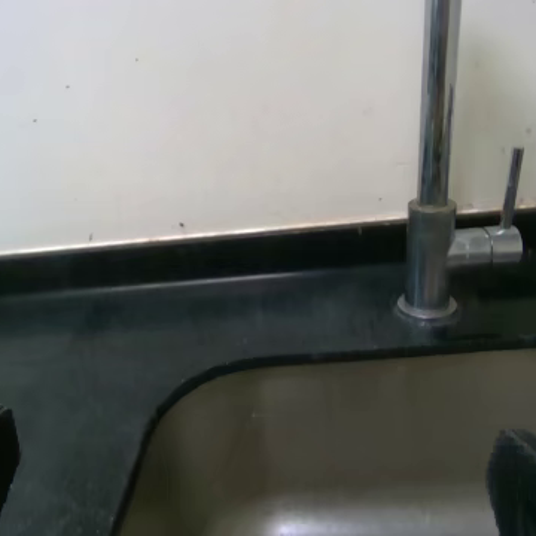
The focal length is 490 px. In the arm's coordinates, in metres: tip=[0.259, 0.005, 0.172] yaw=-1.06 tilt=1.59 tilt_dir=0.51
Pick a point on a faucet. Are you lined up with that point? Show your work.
Faucet: at (444, 247)
Where the gripper would land if lowered vertically: below the picture
Gap right in the picture ≈ 0.130 m
Gap up in the picture ≈ 0.283 m
Picture right, in the arm's axes = (cos(yaw), sin(yaw)) = (cos(-1.06), sin(-1.06)) = (0.489, -0.872)
Picture up, in the arm's axes = (-sin(yaw), cos(yaw)) = (0.872, 0.489)
Move = gap right * picture right + gap up * picture up = 0.130 * (0.489, -0.872) + 0.283 * (0.872, 0.489) = (0.310, 0.025) m
Goal = tip + move = (0.259, 0.005) + (0.310, 0.025) = (0.569, 0.030) m
Distance to move = sqrt(0.310^2 + 0.025^2) = 0.311 m
Lined up (within 0.02 m)? 0.311 >= 0.02, so no
